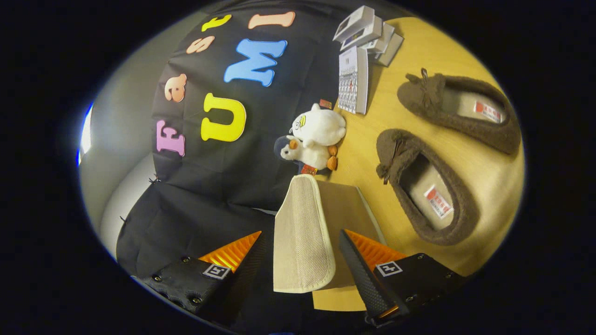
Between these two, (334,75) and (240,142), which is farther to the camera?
(240,142)

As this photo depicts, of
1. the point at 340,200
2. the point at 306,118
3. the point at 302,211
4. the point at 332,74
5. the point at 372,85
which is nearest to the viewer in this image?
the point at 302,211

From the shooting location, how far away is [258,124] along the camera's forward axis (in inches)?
31.26

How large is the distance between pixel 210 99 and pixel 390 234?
1.048 meters

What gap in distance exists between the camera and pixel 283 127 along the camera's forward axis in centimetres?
80.9

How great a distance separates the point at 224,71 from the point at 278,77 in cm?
33.5

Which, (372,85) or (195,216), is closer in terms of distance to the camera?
(372,85)

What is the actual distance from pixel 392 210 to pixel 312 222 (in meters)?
0.158

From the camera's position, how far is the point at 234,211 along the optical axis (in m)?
0.970

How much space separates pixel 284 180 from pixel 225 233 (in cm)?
55.7

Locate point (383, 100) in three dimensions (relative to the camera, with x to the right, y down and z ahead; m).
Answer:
(0.206, -0.210, 0.304)

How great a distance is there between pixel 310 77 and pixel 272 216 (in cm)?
104.4

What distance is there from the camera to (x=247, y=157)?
0.899 metres

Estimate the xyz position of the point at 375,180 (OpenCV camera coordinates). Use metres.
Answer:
(0.166, 0.019, 0.318)

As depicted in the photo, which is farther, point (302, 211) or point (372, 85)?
point (372, 85)

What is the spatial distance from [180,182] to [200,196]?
24.0cm

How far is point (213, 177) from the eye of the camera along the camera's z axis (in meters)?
0.945

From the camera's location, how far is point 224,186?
990mm

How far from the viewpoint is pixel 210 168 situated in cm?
91.5

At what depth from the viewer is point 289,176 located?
97.7cm

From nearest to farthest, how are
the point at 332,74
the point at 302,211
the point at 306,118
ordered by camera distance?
the point at 302,211 → the point at 306,118 → the point at 332,74

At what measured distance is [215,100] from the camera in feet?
2.261

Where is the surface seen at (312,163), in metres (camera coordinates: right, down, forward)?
(0.035, -0.041, 0.519)
